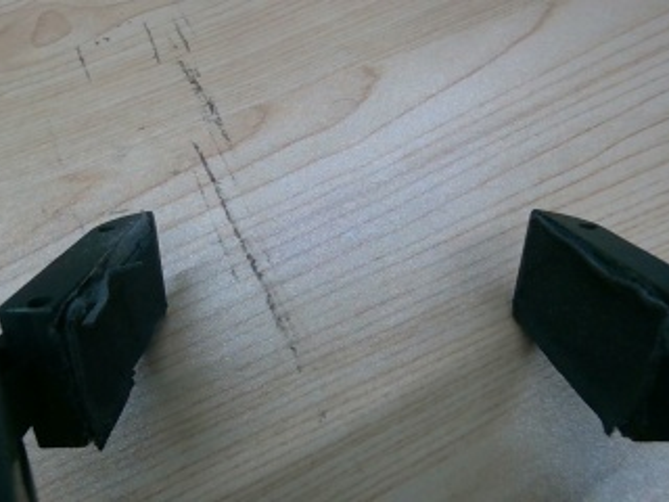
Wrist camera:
What's the camera depth reading for the spot at <251, 151>?
Options: 19.5 cm | 12.0 cm
Answer: 12.0 cm
So how far away from us is the spot at <61, 423> in this picture?
Options: 14.9 cm | 6.2 cm | 9.6 cm
Answer: 6.2 cm
how far away is the spot at <425, 289> from the camera in this shot
Options: 5.1 cm | 45.9 cm | 22.1 cm | 10.6 cm
Answer: 10.6 cm
